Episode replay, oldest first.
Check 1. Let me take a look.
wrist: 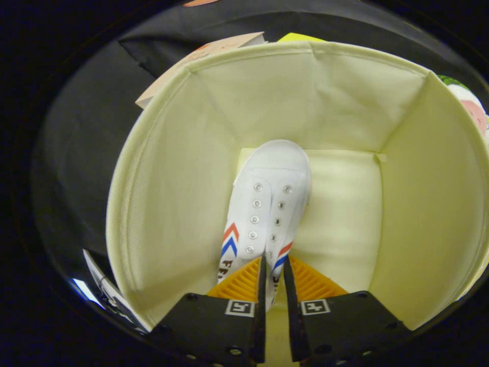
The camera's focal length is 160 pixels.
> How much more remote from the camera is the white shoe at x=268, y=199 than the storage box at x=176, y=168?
2.3 centimetres.
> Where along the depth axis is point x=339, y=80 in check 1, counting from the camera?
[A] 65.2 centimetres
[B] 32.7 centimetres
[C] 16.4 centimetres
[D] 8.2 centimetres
[D]
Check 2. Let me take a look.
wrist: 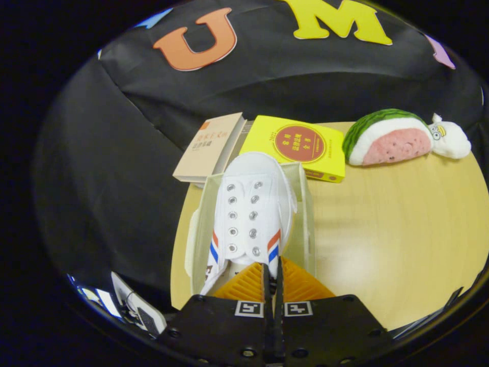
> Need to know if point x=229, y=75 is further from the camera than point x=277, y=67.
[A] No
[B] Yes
[B]
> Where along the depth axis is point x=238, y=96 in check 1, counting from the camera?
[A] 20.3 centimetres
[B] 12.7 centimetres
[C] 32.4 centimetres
[B]
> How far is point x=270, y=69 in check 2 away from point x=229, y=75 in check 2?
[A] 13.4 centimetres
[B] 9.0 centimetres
[A]
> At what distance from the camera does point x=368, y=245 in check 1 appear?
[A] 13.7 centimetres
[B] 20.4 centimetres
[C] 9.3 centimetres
[A]
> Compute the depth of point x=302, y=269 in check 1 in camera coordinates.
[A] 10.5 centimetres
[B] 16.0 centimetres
[A]
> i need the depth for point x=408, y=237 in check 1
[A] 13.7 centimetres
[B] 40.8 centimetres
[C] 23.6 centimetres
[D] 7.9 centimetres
[D]
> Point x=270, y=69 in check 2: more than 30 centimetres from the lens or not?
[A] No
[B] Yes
[B]
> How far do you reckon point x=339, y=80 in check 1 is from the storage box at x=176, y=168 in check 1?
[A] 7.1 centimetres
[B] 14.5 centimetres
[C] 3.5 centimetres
[B]
